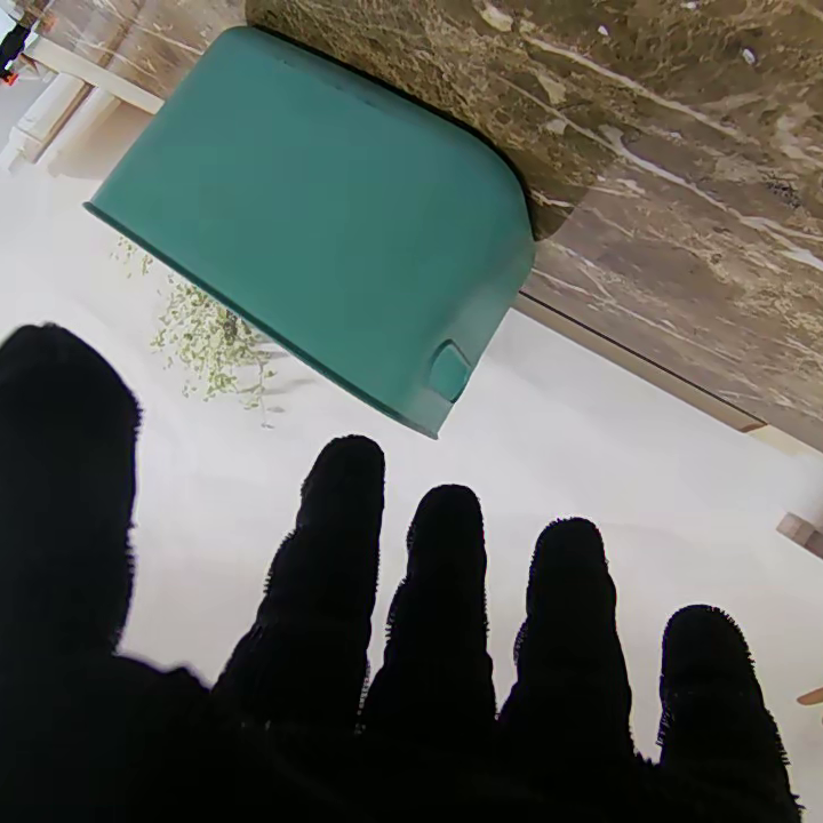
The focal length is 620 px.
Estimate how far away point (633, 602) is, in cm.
55.0
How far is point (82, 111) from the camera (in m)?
0.901
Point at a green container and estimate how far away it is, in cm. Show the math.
Location: (333, 209)
Edges: (256, 327), (411, 102)
Size in the image = sqrt((411 - 256)^2 + (327 - 102)^2) = 273 px
Actual size: about 14.5 cm
Depth = focal length * actual size / size in the image = 620 * 14.5 / 273 = 32.9 cm
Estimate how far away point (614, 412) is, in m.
0.595
